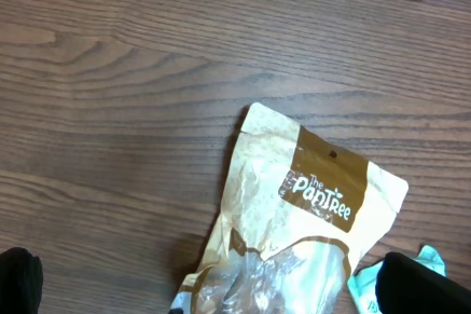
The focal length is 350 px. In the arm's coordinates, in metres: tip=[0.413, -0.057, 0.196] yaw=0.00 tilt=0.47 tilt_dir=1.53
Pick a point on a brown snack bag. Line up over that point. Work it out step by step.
Brown snack bag: pixel (313, 200)
Where the gripper would land: (196, 189)
Gap right in the picture ≈ 0.086 m
Gap up in the picture ≈ -0.003 m
Picture right, in the arm's axes = (cos(yaw), sin(yaw)) = (cos(0.00), sin(0.00)) = (1.000, 0.000)
Picture up, in the arm's axes = (-sin(yaw), cos(yaw)) = (0.000, 1.000)
Move = gap right * picture right + gap up * picture up = 0.086 * (1.000, 0.000) + (-0.003) * (0.000, 1.000) = (0.086, -0.003) m
New position = tip + move = (0.413, -0.057) + (0.086, -0.003) = (0.499, -0.060) m
Length of the move = sqrt(0.086^2 + (-0.003)^2) = 0.086 m
Lined up before moving (within 0.02 m)? 0.086 >= 0.02, so no
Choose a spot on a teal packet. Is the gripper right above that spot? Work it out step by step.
Teal packet: pixel (363, 281)
Where the gripper would land: (196, 189)
Gap right in the picture ≈ 0.143 m
Gap up in the picture ≈ -0.076 m
Picture right, in the arm's axes = (cos(yaw), sin(yaw)) = (cos(0.00), sin(0.00)) = (1.000, 0.000)
Picture up, in the arm's axes = (-sin(yaw), cos(yaw)) = (0.000, 1.000)
Move = gap right * picture right + gap up * picture up = 0.143 * (1.000, 0.000) + (-0.076) * (0.000, 1.000) = (0.143, -0.076) m
New position = tip + move = (0.413, -0.057) + (0.143, -0.076) = (0.556, -0.133) m
Length of the move = sqrt(0.143^2 + (-0.076)^2) = 0.162 m
Lined up (within 0.02 m)? 0.162 >= 0.02, so no
